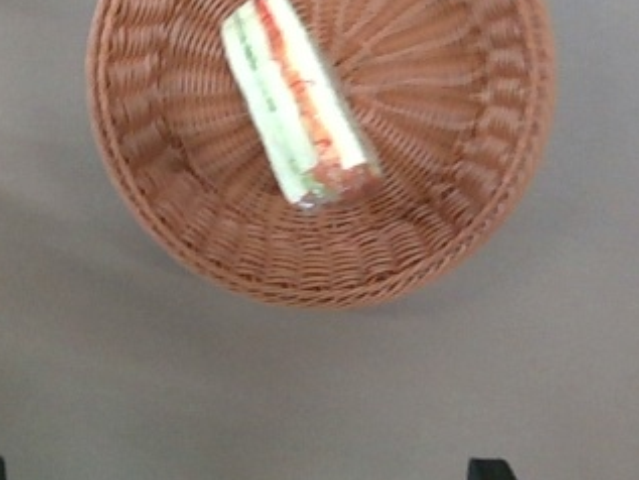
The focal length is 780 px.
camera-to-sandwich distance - 45 cm
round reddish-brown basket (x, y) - (460, 9)
